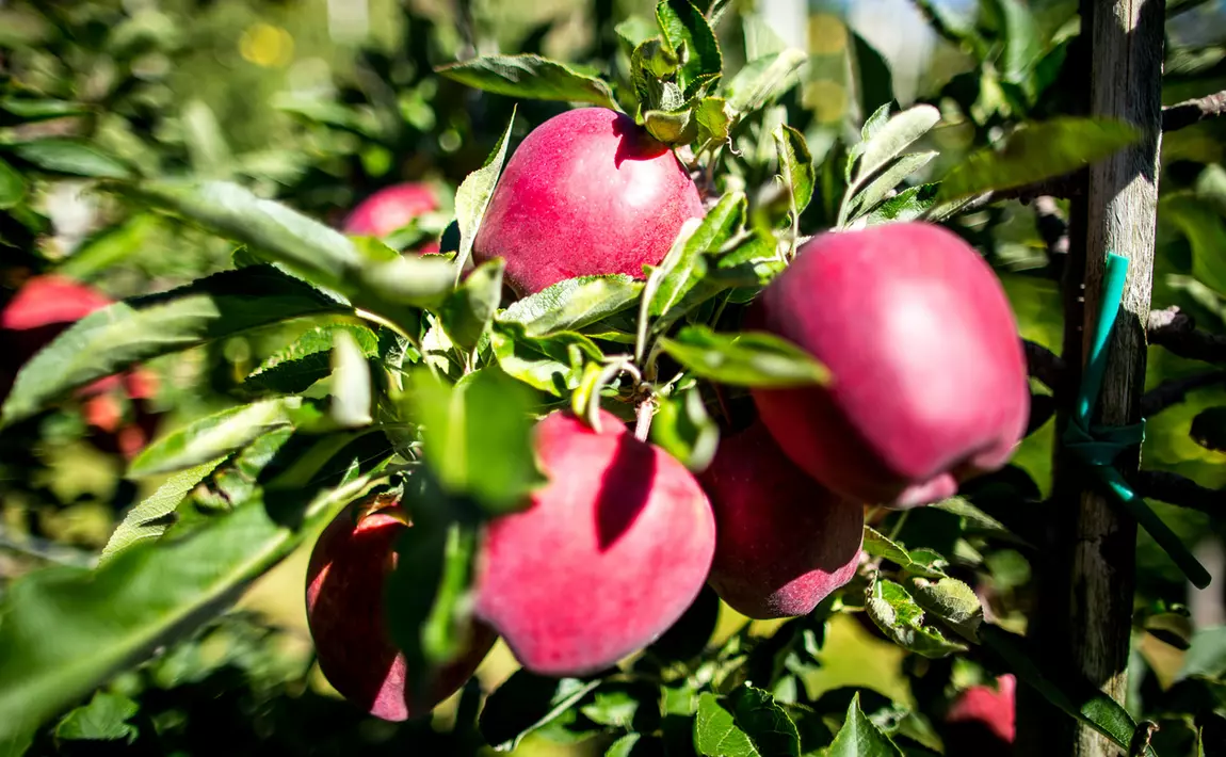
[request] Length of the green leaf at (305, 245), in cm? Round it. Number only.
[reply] 9
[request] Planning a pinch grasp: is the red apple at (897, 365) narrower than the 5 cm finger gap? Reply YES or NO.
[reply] NO.
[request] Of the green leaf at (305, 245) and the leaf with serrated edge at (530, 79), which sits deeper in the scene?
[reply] leaf with serrated edge
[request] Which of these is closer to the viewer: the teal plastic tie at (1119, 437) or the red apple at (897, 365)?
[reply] red apple
